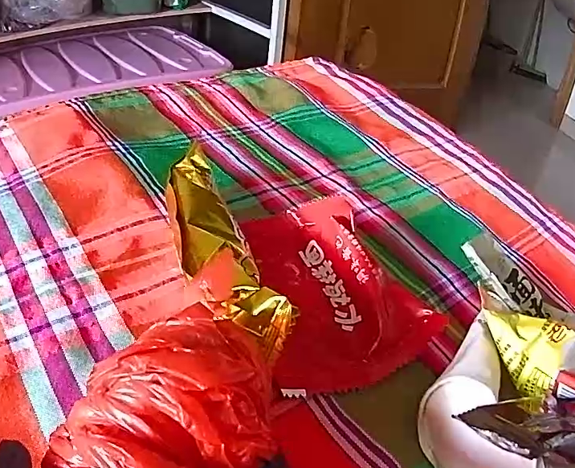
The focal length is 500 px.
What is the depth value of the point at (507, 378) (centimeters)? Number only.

15.0

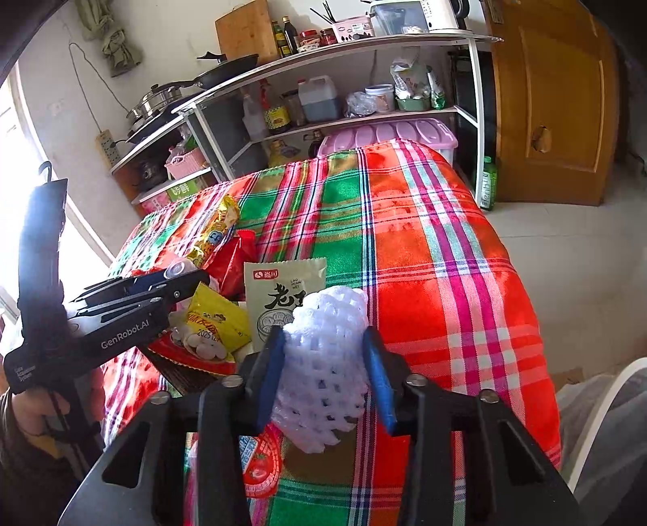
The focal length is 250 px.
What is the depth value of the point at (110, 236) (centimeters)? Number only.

100.8

